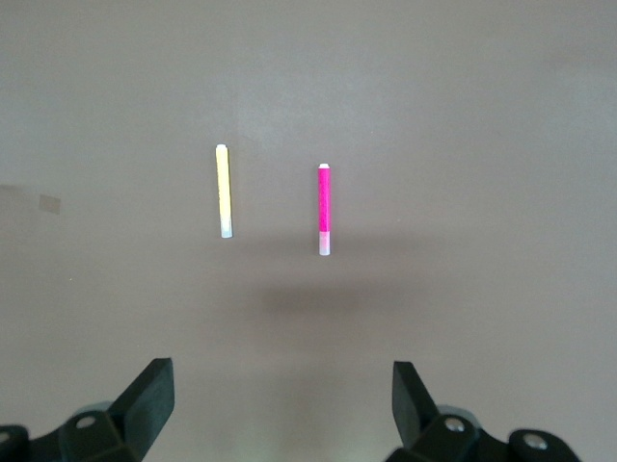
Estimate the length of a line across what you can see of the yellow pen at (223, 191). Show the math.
Actual span ~ 13.4 cm
Edges: (221, 144), (226, 237)
Apparent span = sqrt((226 - 221)**2 + (237 - 144)**2) = 93 px
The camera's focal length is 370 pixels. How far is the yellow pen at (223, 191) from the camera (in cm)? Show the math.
Distance = focal length * actual span / apparent span = 370 * 13.4 / 93 = 53.3 cm
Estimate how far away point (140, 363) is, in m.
0.59
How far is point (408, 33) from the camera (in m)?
0.51
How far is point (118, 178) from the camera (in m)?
0.54
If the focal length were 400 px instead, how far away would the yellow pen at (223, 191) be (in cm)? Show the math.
Distance = focal length * actual span / apparent span = 400 * 13.4 / 93 = 57.6 cm
